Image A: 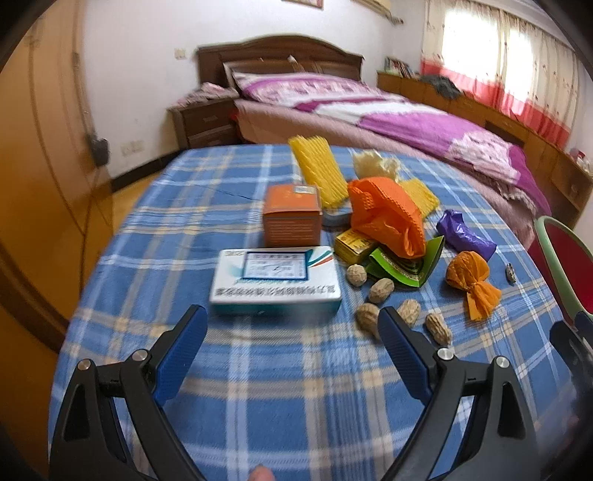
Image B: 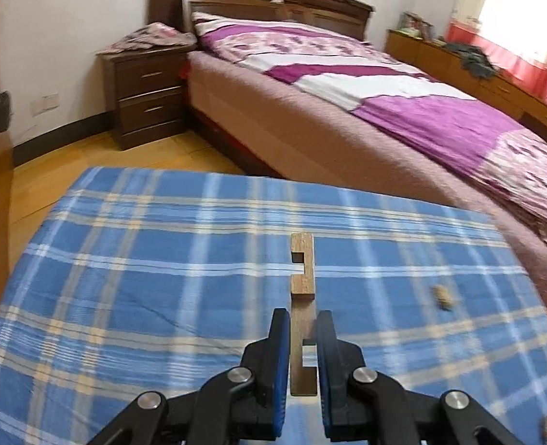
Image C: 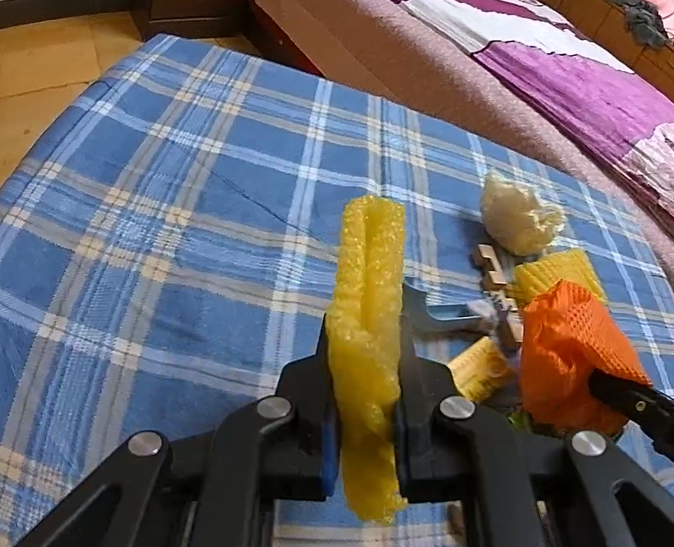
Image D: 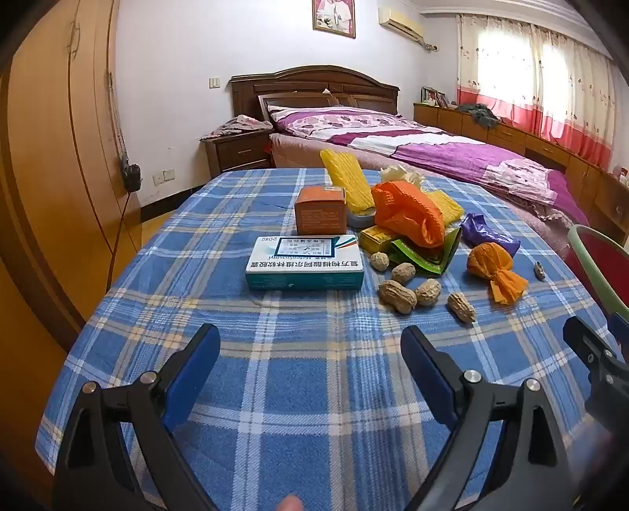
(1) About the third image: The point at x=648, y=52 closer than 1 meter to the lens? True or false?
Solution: false
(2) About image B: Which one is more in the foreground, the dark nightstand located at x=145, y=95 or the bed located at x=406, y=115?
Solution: Pretty sure it's the bed.
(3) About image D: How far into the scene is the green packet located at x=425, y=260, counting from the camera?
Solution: 0.206 meters.
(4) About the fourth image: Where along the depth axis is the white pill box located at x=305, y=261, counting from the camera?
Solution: It's roughly 0.185 meters from the lens.
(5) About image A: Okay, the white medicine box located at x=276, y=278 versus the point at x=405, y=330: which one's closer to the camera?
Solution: That's the point at x=405, y=330.
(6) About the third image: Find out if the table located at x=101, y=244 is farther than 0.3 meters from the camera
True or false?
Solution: false
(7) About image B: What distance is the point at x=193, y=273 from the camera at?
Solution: Its depth is about 0.229 meters.
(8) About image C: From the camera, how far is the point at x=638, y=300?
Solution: I'd estimate 0.320 meters.
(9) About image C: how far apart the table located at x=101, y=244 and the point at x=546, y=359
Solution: My estimate is 0.224 meters.
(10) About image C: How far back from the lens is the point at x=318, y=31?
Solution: Estimated at 1.139 meters.
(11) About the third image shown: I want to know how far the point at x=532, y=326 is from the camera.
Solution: About 0.189 meters from the camera.
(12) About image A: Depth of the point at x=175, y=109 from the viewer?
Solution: Around 1.234 meters.
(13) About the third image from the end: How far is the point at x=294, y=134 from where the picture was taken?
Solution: I'd say 0.988 meters.
